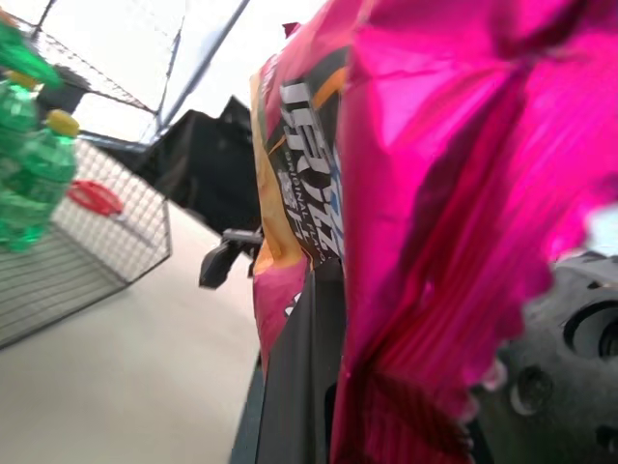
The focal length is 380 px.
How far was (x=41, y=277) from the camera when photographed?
40.8 centimetres

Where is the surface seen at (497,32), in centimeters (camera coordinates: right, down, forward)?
(3.0, -3.3, 6.0)

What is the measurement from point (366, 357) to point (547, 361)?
3.5cm

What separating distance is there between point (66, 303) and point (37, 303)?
29mm

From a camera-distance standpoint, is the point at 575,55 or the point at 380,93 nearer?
the point at 380,93

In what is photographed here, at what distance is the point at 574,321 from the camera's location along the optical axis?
0.071m

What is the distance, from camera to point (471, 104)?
5.9cm

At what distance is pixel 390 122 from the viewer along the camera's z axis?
6.2 cm

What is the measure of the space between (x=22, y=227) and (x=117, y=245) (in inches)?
6.47

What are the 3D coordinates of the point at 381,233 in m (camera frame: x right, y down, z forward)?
(0.012, 0.000, 0.063)

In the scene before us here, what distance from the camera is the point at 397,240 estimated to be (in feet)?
0.204

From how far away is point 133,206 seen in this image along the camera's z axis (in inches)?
27.68

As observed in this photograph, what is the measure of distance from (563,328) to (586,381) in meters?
0.010

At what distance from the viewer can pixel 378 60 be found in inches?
2.49

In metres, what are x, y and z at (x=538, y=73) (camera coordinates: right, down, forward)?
(0.038, -0.027, 0.062)

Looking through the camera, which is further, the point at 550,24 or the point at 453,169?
the point at 550,24

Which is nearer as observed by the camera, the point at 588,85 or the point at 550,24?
the point at 588,85

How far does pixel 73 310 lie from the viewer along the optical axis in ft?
1.296

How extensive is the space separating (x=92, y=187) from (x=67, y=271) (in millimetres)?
251

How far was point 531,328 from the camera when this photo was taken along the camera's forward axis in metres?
0.072

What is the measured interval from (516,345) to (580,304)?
1.6 cm
